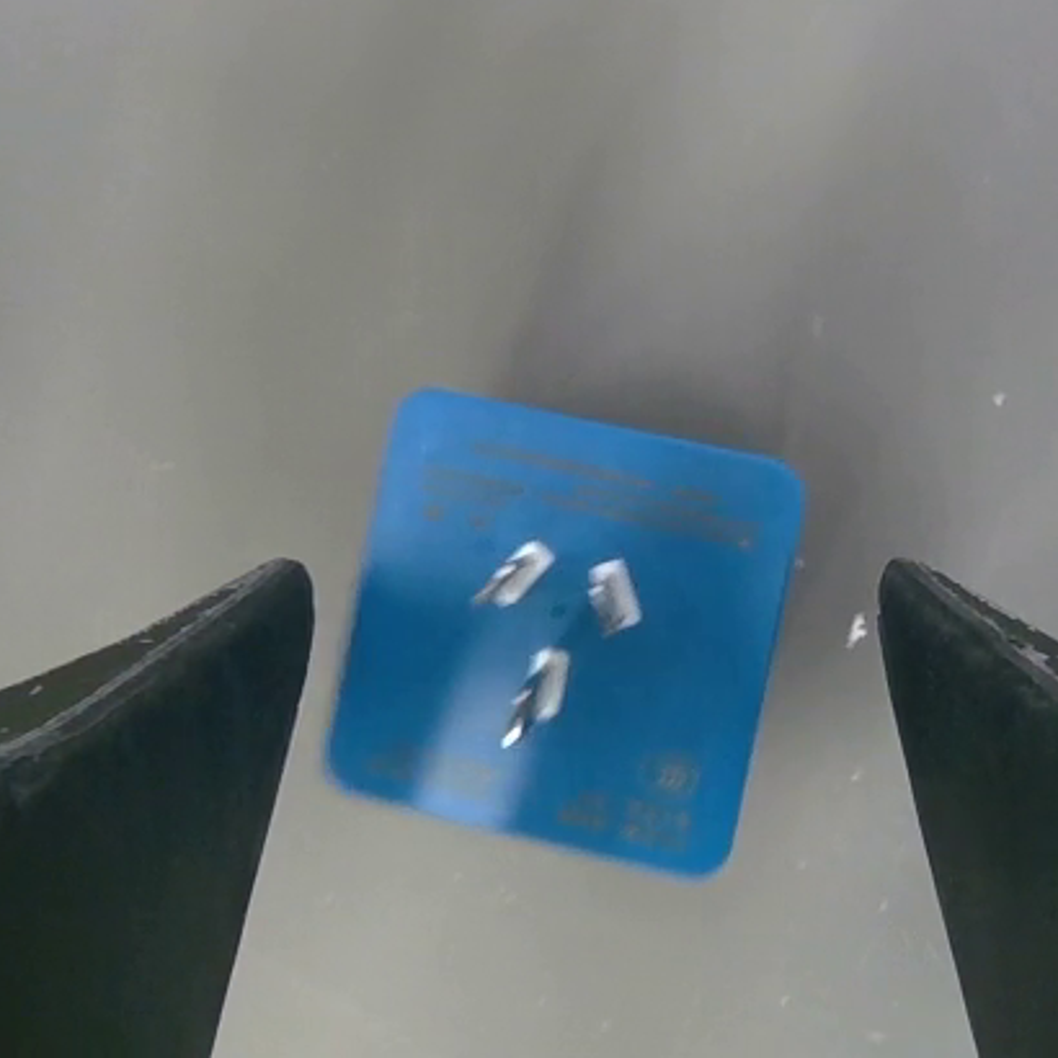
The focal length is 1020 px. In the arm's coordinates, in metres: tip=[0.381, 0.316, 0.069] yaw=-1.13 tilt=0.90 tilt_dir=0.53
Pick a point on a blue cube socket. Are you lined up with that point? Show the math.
Blue cube socket: at (633, 775)
Spot straight below the gripper: (593, 584)
Error right in the picture ~ 0.006 m
Error up in the picture ~ -0.025 m
Picture right, in the arm's axes = (cos(yaw), sin(yaw)) = (cos(-1.13), sin(-1.13)) = (0.427, -0.904)
Picture up, in the arm's axes = (-sin(yaw), cos(yaw)) = (0.904, 0.427)
Move = error right * picture right + error up * picture up = 0.006 * (0.427, -0.904) + (-0.025) * (0.904, 0.427) = (-0.020, -0.016) m
New position = tip + move = (0.381, 0.316) + (-0.020, -0.016) = (0.361, 0.300) m
Length of the move = sqrt((-0.020)**2 + (-0.016)**2) = 0.026 m
Lined up (within 0.02 m)? 0.026 >= 0.02, so no
